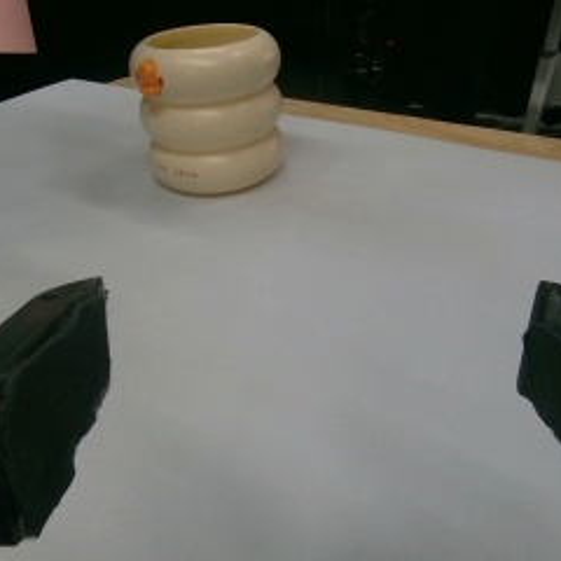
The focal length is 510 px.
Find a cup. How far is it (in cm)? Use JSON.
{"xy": [204, 66], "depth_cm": 31.1}
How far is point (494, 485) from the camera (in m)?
0.177
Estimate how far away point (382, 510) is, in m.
0.173
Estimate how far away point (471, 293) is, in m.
0.262
